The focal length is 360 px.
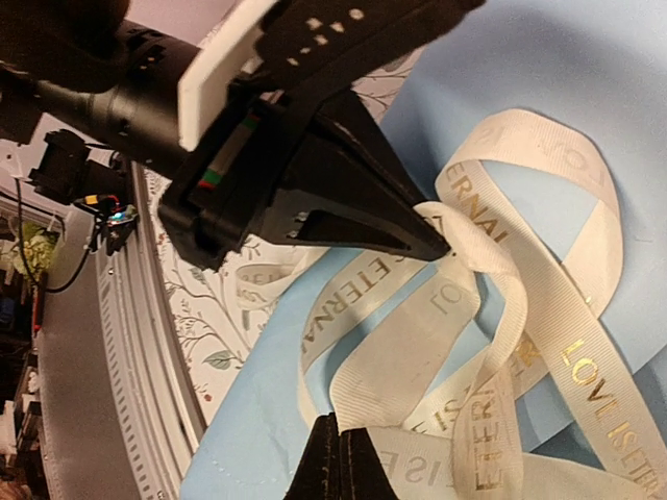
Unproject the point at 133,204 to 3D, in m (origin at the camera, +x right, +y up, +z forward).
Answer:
(-0.257, 0.055, 0.401)

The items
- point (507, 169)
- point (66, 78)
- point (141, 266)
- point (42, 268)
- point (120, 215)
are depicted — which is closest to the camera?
point (66, 78)

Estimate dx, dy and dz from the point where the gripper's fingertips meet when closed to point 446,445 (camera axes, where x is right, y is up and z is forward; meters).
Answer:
(0.037, -0.016, 0.013)

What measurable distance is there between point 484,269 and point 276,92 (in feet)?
0.303

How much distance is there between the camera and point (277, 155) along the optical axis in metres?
0.106

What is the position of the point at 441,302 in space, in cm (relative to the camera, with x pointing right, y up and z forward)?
(4.2, -2.2, 13.7)

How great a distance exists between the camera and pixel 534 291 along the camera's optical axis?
0.116m

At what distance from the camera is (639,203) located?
0.093 m

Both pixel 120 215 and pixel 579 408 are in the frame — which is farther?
pixel 120 215

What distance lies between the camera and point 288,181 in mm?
107

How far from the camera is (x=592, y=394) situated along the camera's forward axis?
94mm

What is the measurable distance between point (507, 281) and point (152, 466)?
33.2 cm

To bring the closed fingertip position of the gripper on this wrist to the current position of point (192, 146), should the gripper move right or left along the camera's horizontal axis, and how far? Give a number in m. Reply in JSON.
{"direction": "left", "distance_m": 0.047}

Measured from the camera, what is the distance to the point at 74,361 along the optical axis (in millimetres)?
411

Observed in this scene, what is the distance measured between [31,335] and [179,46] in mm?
899

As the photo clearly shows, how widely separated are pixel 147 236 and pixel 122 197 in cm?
10.7

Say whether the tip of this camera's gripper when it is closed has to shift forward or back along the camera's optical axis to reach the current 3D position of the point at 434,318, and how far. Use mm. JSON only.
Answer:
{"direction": "forward", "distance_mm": 41}

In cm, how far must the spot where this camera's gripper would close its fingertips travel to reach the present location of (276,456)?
8.2

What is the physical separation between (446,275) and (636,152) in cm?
9.3

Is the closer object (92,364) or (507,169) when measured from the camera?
(507,169)

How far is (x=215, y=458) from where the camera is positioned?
6.67 inches

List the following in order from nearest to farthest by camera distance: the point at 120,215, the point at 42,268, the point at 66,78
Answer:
1. the point at 66,78
2. the point at 120,215
3. the point at 42,268

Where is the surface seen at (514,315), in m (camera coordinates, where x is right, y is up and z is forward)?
(0.061, -0.023, 0.109)

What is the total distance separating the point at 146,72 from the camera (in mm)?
105

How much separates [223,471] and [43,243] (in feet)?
2.527

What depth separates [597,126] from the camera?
108mm

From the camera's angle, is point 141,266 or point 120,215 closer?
point 141,266
